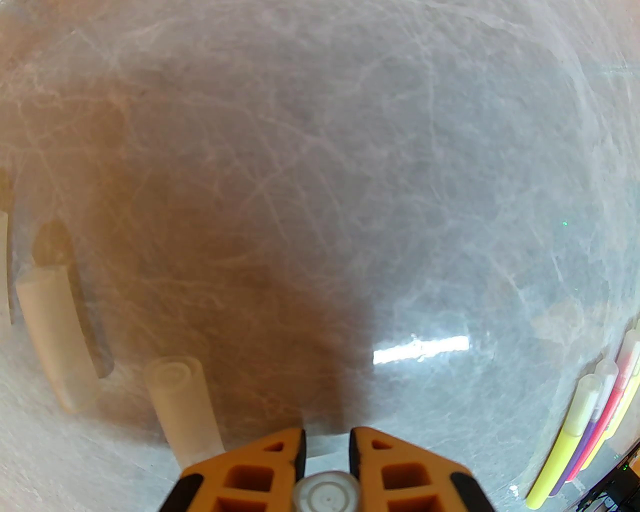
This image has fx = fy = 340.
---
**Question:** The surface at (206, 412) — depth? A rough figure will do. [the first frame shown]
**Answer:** Around 8 centimetres.

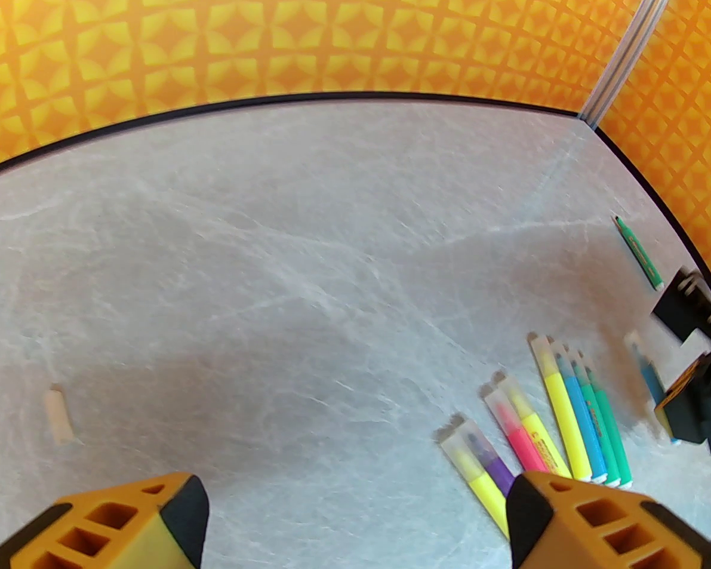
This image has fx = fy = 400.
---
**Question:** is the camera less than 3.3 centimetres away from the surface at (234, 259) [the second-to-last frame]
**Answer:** no

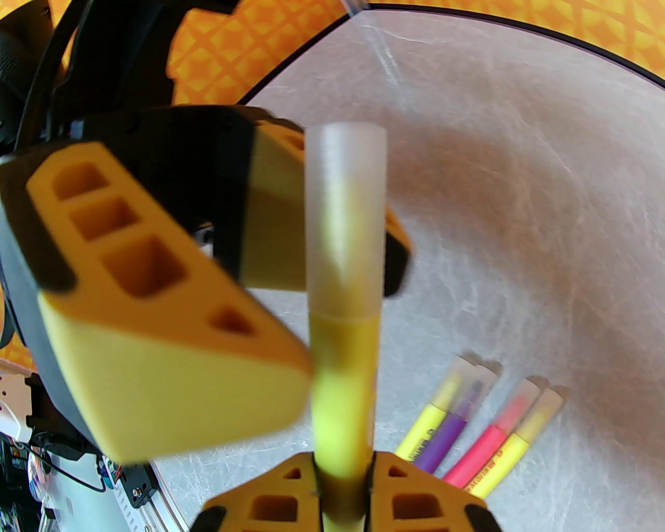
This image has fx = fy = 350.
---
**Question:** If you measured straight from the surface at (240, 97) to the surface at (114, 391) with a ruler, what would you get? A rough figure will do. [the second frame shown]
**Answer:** Looks like 38 centimetres.

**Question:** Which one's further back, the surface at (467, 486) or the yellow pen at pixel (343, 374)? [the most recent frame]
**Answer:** Looks like the surface at (467, 486).

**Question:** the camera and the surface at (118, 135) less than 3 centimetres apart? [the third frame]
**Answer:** no

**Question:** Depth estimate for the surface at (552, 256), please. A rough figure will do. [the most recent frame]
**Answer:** Close to 21 centimetres.

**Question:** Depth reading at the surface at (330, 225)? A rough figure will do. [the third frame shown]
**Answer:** Maybe 6 centimetres.

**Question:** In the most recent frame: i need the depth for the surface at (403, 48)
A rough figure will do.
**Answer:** The depth is 38 centimetres.

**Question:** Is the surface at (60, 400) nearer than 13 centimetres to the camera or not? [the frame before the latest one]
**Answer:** no

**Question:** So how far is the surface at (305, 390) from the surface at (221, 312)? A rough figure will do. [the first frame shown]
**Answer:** Looks like 3 centimetres.

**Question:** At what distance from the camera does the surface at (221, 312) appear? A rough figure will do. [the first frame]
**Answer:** The depth is 8 centimetres.

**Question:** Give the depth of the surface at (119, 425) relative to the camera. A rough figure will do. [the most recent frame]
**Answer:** 4 centimetres or so.

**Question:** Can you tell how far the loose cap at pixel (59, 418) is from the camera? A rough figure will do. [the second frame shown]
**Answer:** 20 centimetres, roughly.

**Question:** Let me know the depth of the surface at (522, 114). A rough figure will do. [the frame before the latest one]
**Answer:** 58 centimetres.

